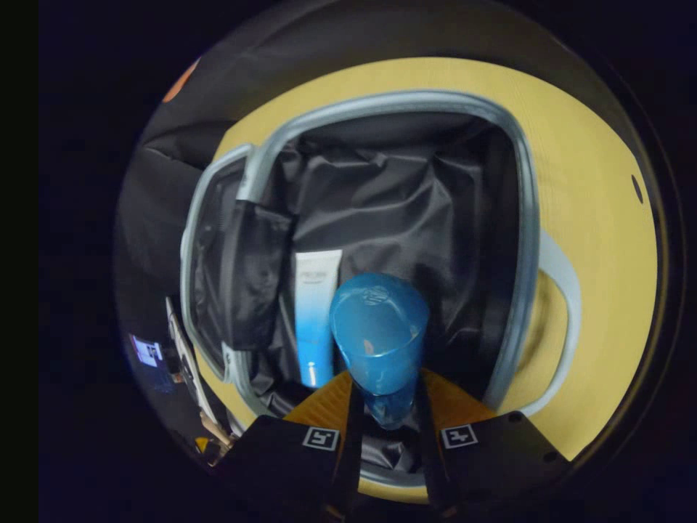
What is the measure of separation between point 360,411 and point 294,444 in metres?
0.036

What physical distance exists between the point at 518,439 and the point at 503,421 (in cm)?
1.2

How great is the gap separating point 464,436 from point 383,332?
51 mm

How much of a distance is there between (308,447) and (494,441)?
6.3 centimetres

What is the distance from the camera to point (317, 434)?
6.2 cm

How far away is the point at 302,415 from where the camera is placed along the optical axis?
78mm

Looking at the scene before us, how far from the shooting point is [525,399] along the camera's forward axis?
0.151m

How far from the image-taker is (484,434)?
0.161ft

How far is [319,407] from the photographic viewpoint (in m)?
0.085

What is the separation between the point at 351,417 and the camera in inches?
3.00

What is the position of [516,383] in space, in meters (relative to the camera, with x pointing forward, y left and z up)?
(0.160, -0.160, -0.132)

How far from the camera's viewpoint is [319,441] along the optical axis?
5.8 centimetres

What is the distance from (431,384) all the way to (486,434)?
5.2 cm

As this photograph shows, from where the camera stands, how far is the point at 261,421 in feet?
0.221

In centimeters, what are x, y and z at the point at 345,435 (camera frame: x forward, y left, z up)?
(6.4, 0.4, -6.9)

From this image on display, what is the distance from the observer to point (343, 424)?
0.072 m

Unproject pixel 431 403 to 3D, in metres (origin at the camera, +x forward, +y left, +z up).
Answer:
(0.082, -0.034, -0.070)
